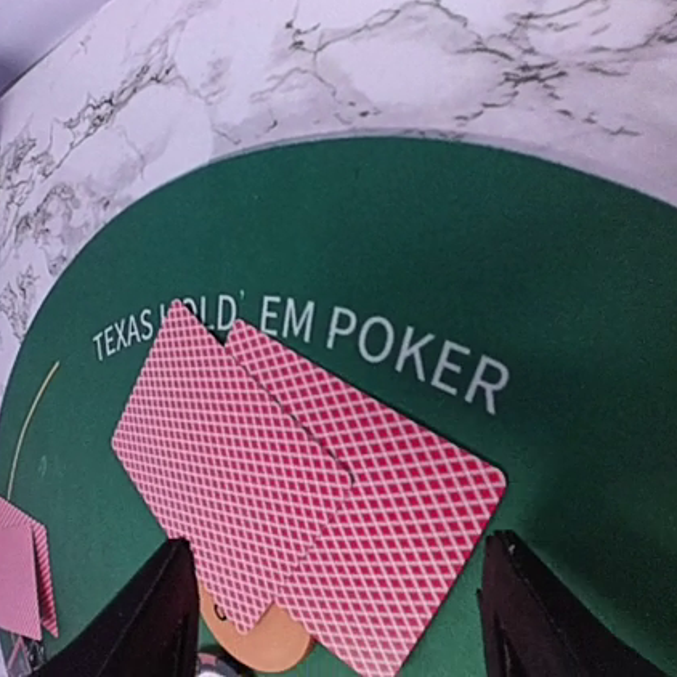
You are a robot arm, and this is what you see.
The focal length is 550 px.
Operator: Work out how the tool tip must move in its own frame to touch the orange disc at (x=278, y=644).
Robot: Left by 17 mm, down by 59 mm, forward by 13 mm
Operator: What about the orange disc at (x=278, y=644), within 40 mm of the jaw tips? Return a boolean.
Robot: False
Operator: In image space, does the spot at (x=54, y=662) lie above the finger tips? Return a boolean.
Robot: False
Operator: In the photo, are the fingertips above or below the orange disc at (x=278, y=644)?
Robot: Above
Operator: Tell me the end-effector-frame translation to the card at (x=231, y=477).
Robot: Left by 30 mm, down by 25 mm, forward by 48 mm
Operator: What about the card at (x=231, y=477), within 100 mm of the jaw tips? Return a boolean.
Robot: True
